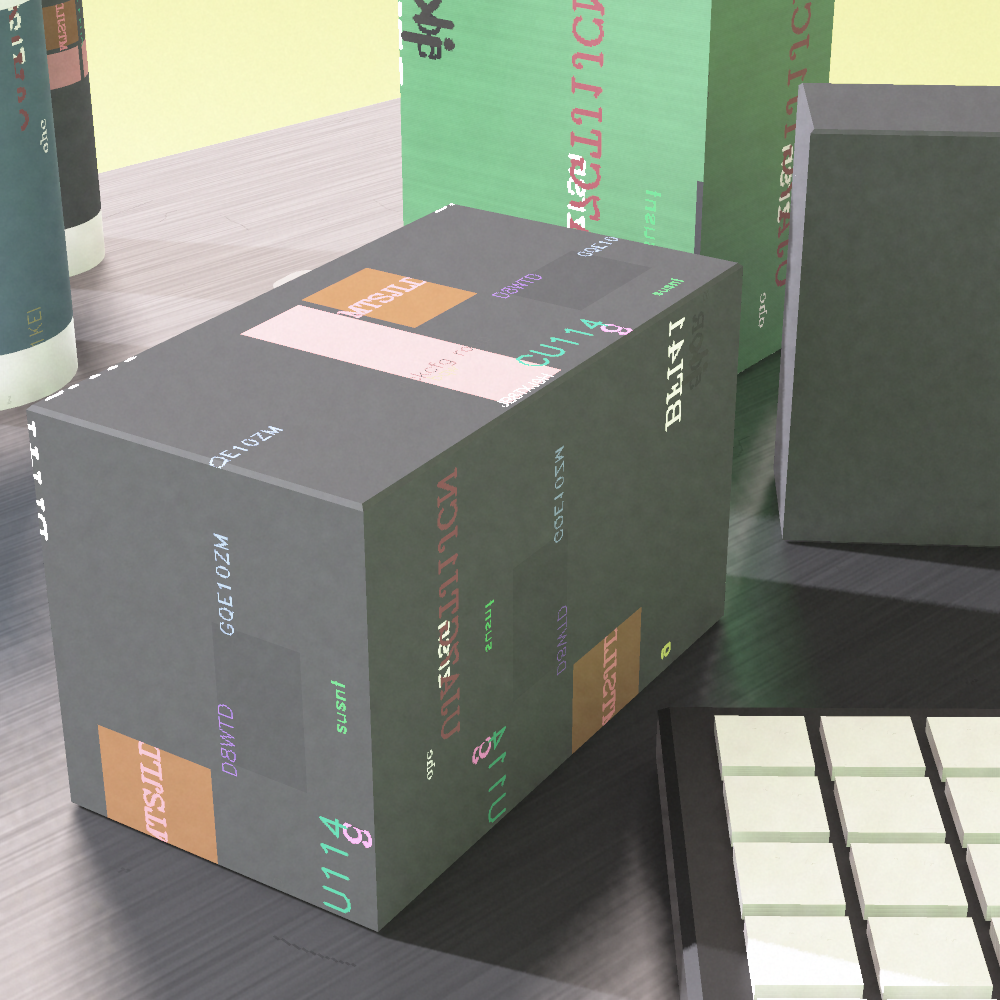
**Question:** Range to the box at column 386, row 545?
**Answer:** 12.2 inches

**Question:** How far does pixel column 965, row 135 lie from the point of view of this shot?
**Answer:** 16.4 inches

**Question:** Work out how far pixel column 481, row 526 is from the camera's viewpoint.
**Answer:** 13.1 inches

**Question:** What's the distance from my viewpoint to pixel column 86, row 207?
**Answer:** 24.2 inches

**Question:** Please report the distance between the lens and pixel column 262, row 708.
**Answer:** 13.1 inches

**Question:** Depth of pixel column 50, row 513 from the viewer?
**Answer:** 13.5 inches

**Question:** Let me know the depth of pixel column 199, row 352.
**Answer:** 14.0 inches

